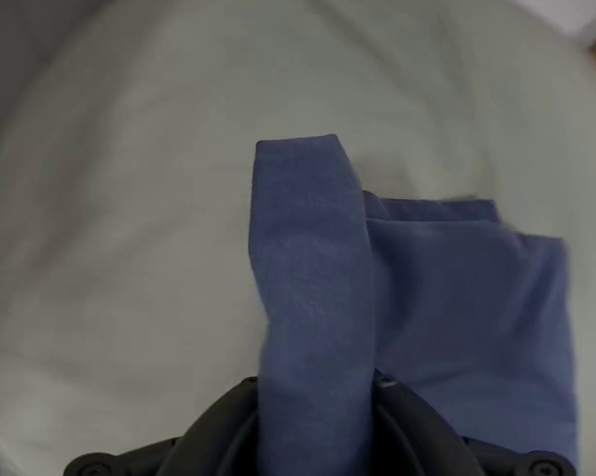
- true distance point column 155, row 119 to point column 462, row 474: 27.5 cm
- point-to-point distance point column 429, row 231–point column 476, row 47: 28.6 cm
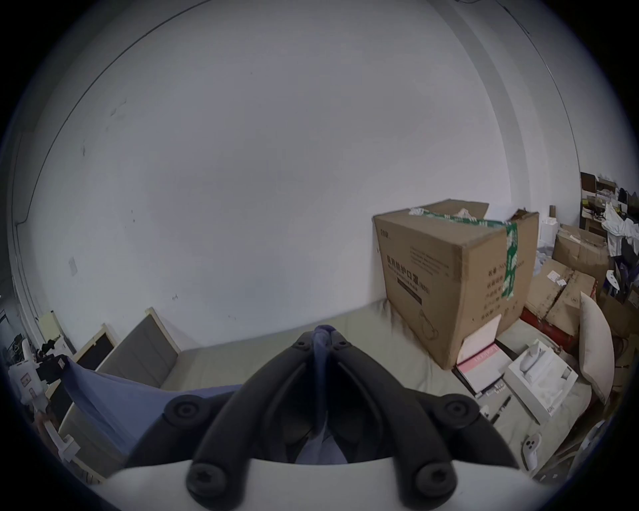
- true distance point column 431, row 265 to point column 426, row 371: 40.4 cm
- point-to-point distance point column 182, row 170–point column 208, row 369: 108.4 cm
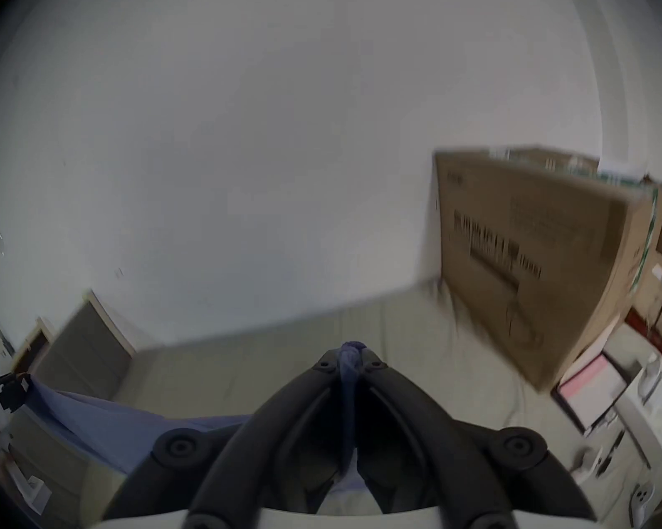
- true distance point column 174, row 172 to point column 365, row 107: 59.9 cm
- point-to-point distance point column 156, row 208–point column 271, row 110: 47.7 cm
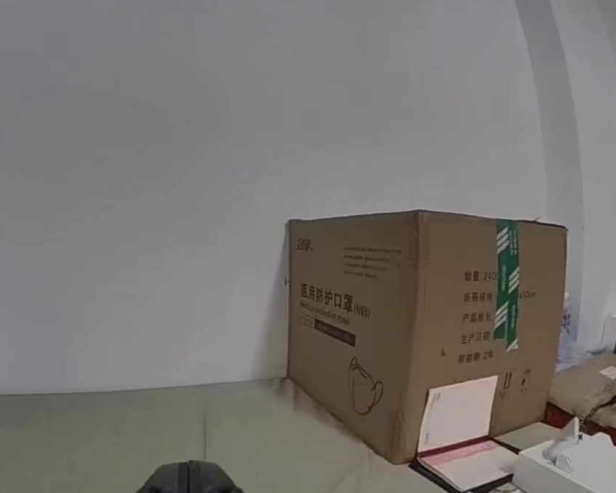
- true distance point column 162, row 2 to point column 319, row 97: 58.1 cm
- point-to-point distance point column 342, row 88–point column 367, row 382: 95.8 cm
